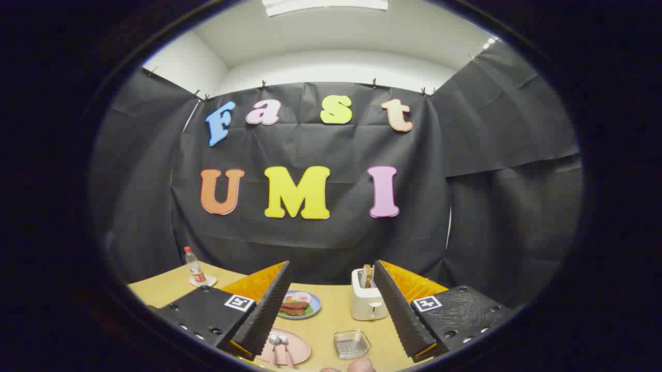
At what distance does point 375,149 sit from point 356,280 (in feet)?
2.411

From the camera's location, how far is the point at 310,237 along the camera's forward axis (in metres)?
0.787

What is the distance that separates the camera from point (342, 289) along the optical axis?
619mm

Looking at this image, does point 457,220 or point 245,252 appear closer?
point 457,220

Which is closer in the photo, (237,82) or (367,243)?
(367,243)

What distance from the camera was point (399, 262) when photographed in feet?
2.522

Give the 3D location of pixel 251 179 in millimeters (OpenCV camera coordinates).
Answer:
(-462, -57, 825)

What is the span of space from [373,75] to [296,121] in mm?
785

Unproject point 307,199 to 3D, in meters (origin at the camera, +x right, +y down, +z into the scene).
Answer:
(-0.139, 0.060, 0.822)

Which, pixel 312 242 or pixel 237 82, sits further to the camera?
pixel 237 82

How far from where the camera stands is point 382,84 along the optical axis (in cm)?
97.4

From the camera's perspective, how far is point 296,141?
0.872 metres

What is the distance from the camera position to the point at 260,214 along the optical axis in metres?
0.798

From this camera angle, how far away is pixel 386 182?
820 millimetres

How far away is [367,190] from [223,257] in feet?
3.133

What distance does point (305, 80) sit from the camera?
97.1 centimetres

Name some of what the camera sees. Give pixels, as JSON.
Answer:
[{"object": "pink plate", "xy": [300, 347]}, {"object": "desk", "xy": [331, 323]}, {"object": "wire cutlery holder", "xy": [351, 344]}]

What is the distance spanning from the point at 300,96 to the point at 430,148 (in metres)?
0.906
